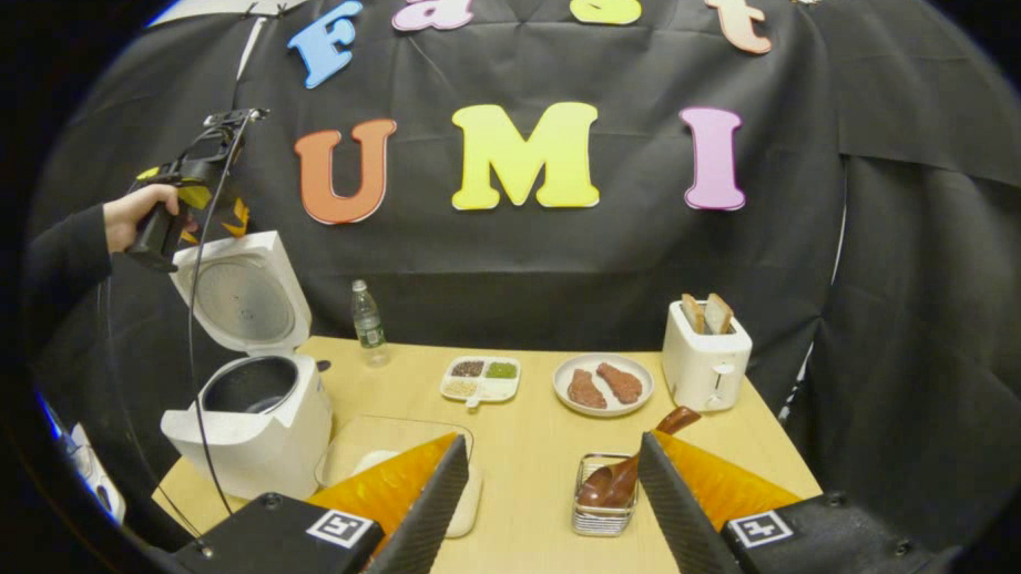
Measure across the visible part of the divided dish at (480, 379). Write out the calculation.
Real size ≈ 16.3 cm
Opposite edges: (441, 381), (519, 381)
Size in the image = 519 − 441 = 78 px
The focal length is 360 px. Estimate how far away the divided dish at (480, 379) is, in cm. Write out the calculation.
Depth = focal length × real size / size in the image = 360 × 16.3 / 78 = 75.2 cm
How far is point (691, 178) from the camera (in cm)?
79.4
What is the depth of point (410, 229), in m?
0.84
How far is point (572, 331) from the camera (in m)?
0.93
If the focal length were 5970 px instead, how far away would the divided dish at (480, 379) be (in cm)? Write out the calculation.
Depth = focal length × real size / size in the image = 5970 × 16.3 / 78 = 1247.6 cm
